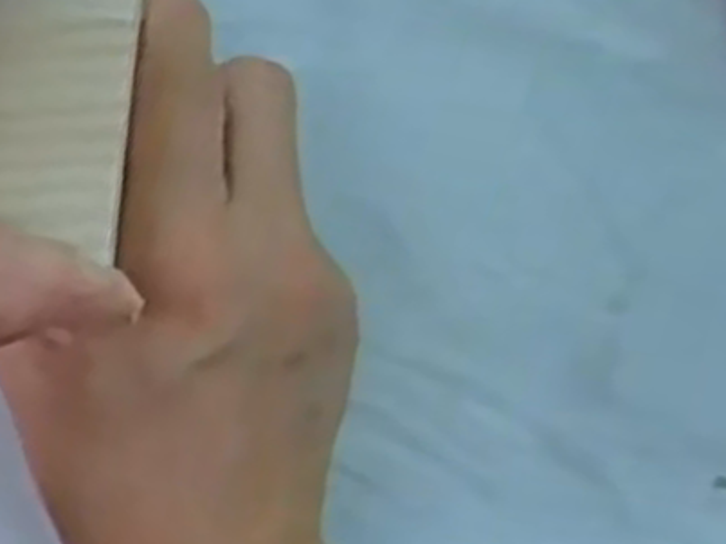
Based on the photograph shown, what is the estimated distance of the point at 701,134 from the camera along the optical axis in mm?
413

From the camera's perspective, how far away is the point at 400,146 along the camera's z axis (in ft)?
1.331

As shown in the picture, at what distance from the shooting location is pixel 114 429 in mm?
307

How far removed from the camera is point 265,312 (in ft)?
1.028

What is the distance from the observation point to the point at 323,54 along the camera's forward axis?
16.02 inches

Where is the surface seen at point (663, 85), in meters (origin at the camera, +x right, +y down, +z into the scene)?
(0.083, -0.053, 0.415)

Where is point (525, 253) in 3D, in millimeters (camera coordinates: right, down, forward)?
(43, -6, 404)

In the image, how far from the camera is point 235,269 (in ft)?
1.004

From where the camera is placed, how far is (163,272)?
29.9cm

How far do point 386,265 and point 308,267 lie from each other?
79 millimetres

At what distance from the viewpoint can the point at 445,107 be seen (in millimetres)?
409

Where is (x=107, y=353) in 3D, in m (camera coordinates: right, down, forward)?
(-0.055, 0.018, 0.306)

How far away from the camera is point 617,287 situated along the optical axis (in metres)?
0.408
